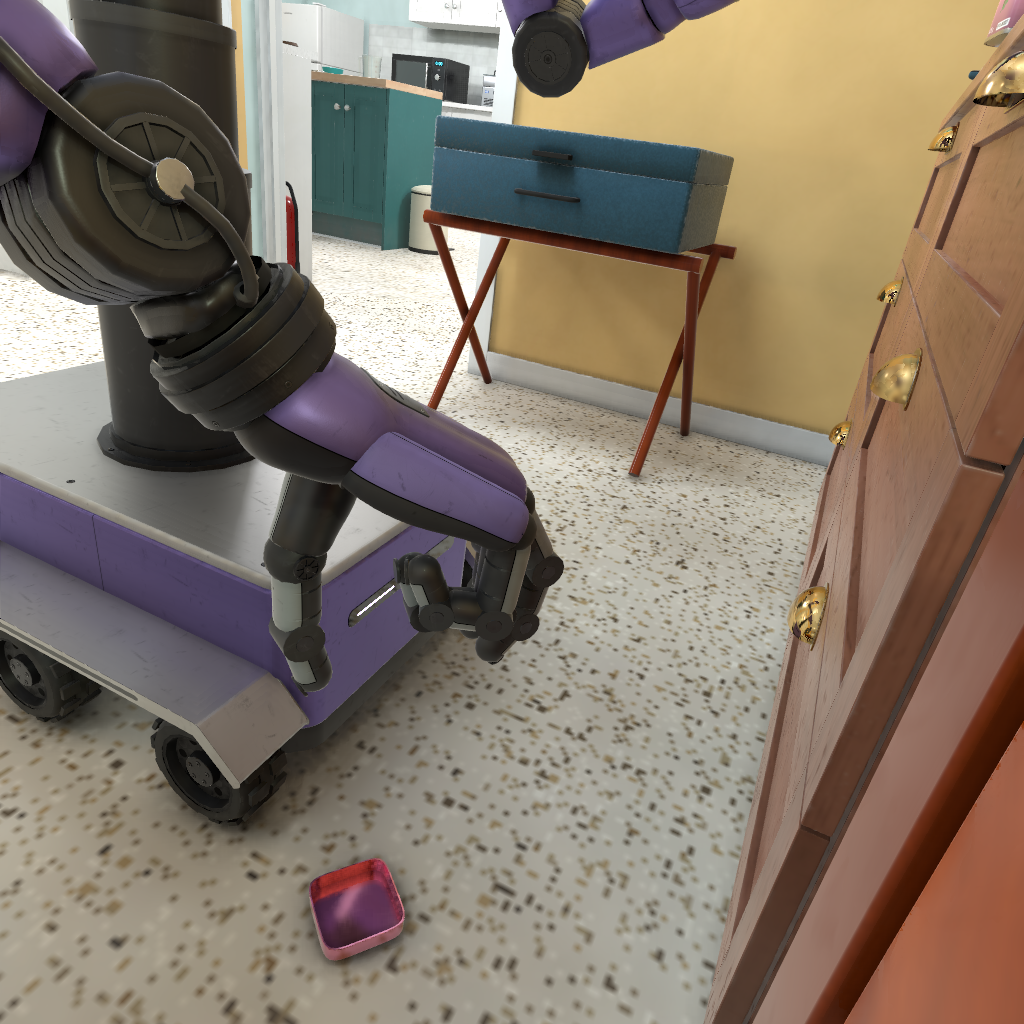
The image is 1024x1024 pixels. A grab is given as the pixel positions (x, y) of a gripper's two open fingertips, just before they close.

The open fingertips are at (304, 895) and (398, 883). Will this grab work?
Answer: Yes

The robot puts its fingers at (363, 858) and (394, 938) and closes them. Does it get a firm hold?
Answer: No

